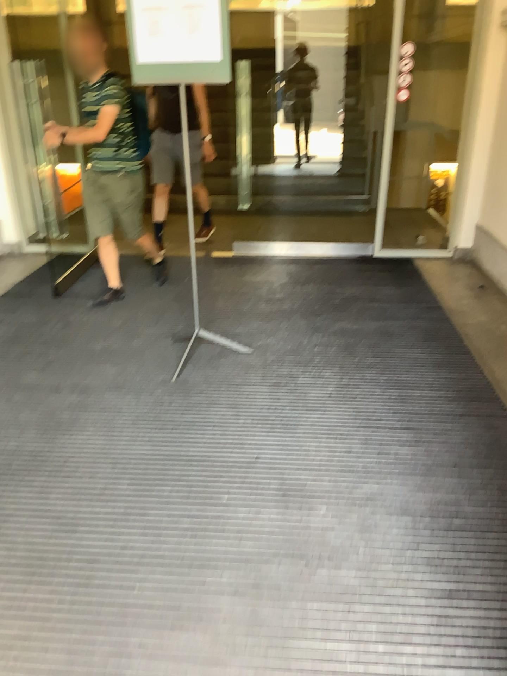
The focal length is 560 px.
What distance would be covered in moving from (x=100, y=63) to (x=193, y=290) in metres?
1.55

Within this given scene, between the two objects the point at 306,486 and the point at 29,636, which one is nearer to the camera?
the point at 29,636

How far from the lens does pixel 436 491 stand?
6.98ft

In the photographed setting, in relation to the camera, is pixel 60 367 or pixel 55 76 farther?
pixel 55 76

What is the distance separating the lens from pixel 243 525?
1983 millimetres

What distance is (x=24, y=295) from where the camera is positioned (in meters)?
4.09

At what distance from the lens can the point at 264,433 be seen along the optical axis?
249cm

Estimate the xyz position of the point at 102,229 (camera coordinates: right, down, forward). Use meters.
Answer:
(-1.02, -0.69, 3.87)

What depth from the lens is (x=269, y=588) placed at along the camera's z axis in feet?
5.70

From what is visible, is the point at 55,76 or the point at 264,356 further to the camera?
the point at 55,76

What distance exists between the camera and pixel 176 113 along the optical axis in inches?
187

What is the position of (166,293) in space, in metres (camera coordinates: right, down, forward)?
(-0.62, -0.27, 4.09)

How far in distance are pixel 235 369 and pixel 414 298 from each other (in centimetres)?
160

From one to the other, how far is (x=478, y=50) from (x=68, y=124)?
307 centimetres

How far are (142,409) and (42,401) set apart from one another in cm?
51

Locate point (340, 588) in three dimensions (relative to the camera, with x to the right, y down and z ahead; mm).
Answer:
(270, 792, 1729)

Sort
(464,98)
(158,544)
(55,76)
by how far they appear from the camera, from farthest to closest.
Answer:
(464,98), (55,76), (158,544)

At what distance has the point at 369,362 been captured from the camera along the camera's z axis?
309cm

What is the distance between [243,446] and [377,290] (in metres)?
2.10

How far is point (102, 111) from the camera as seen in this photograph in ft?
12.2

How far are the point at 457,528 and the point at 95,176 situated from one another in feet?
10.1

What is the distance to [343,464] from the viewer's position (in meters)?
2.28

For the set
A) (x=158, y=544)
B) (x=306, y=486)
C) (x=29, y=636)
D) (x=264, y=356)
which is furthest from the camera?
(x=264, y=356)
